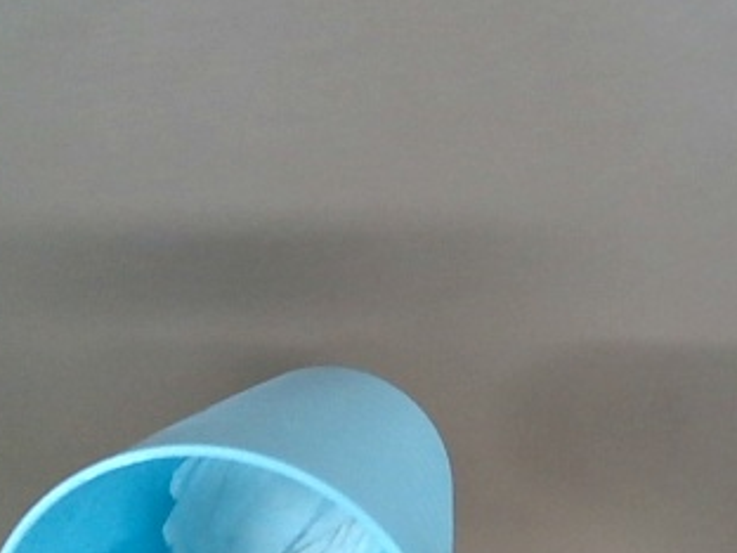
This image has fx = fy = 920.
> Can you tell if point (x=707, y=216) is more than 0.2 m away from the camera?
Yep
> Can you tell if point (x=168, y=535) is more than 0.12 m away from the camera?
Yep
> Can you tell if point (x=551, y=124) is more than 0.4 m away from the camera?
Nope
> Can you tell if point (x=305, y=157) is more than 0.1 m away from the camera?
Yep
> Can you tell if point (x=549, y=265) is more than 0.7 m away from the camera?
Nope
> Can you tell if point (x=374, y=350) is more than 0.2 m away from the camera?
Yep
